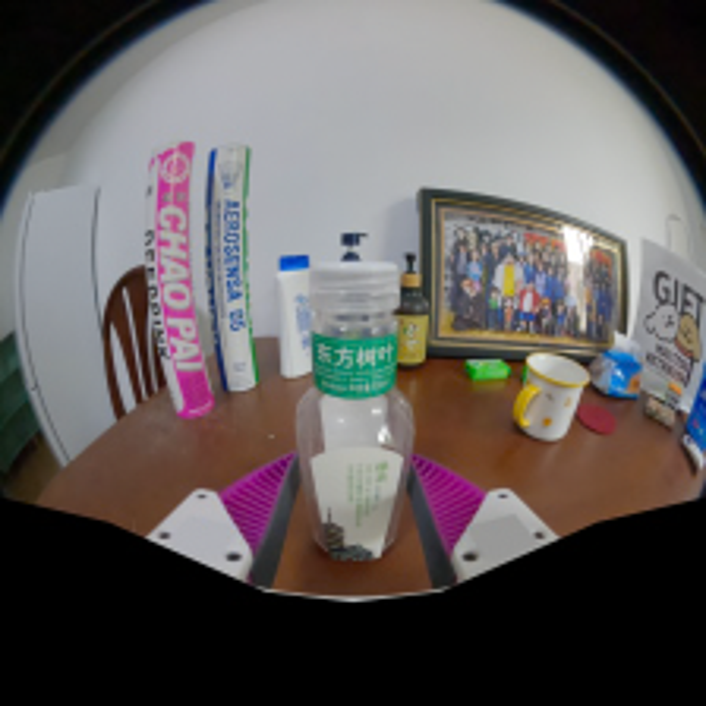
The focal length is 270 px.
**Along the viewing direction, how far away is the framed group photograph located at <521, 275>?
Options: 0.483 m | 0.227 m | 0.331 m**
0.483 m

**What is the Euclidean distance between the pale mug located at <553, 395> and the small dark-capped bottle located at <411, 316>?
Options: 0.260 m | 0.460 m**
0.260 m

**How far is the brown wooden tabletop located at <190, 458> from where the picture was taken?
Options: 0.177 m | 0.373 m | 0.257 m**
0.257 m

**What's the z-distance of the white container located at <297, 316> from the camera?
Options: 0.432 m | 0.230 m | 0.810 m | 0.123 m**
0.432 m

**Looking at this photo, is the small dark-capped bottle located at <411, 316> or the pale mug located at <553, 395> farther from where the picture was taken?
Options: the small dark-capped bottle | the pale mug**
the small dark-capped bottle

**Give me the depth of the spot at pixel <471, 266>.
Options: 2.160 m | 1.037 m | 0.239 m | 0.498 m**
0.498 m

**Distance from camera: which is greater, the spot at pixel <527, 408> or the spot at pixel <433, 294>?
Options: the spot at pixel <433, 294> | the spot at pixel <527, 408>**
the spot at pixel <433, 294>

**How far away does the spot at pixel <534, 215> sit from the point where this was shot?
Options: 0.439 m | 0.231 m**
0.439 m

